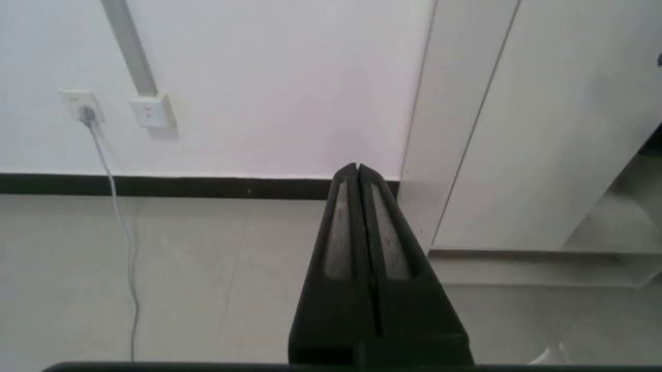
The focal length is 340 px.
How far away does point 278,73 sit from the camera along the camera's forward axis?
57.4cm

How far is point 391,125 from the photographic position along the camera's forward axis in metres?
0.64

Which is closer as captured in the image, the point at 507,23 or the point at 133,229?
the point at 507,23

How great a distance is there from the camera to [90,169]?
696 millimetres

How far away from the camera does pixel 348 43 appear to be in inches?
21.37

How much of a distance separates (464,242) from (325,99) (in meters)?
0.34

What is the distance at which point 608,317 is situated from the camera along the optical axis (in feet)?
2.01

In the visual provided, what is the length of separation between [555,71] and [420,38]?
24.3 cm

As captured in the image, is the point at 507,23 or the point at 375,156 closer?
the point at 507,23

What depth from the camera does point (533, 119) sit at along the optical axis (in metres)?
0.38

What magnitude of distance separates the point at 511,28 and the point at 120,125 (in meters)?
0.65

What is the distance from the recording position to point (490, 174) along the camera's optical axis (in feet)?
1.43

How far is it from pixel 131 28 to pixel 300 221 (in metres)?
0.45

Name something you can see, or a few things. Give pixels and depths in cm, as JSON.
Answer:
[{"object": "wall outlet", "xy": [79, 101], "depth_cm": 59.8}, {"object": "cabinet", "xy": [518, 124], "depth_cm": 38.6}]

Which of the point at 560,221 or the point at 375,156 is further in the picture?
the point at 375,156

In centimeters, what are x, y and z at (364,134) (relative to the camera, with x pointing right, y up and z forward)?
(7.2, 10.8, 65.4)

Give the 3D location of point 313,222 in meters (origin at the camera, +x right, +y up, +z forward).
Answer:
(-0.029, -0.067, 0.714)

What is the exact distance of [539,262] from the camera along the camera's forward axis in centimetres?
66.4
